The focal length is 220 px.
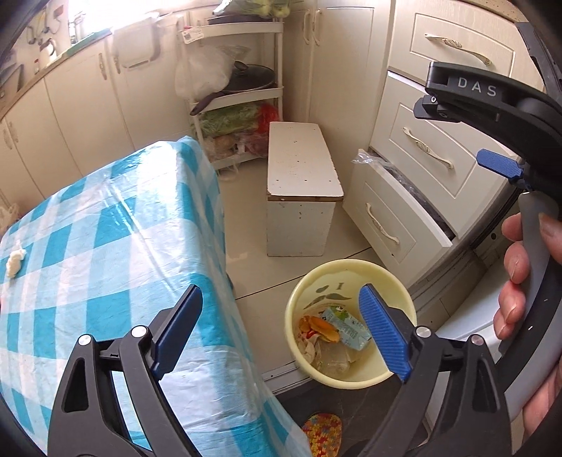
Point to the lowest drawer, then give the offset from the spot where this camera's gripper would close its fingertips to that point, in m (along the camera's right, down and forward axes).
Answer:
(390, 217), offset (0.263, -0.060, 0.337)

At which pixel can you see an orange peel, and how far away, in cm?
(324, 327), 42.4 cm

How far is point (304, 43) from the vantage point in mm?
547

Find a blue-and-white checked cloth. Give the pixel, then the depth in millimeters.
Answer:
(105, 246), 160 millimeters

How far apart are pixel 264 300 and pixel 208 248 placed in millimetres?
379

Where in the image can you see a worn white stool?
(300, 190)

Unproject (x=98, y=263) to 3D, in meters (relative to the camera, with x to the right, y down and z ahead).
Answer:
(-0.171, 0.033, 0.149)

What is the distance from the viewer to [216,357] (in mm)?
113

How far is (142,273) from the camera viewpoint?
146 millimetres

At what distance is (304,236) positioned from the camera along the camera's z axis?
58.6 cm

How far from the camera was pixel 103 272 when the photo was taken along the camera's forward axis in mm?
144

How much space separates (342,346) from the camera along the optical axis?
398 mm

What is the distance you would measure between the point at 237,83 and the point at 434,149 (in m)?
0.688

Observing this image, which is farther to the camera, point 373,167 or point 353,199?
point 353,199

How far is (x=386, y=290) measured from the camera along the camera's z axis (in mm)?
349

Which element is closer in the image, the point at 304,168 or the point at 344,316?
the point at 344,316

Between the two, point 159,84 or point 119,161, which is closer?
point 119,161

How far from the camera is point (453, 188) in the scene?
30.9cm

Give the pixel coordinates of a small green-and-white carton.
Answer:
(350, 325)

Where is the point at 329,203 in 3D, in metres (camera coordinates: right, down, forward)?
(0.121, -0.060, 0.509)

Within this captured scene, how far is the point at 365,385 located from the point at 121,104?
3.902ft

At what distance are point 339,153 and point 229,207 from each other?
16.94 inches
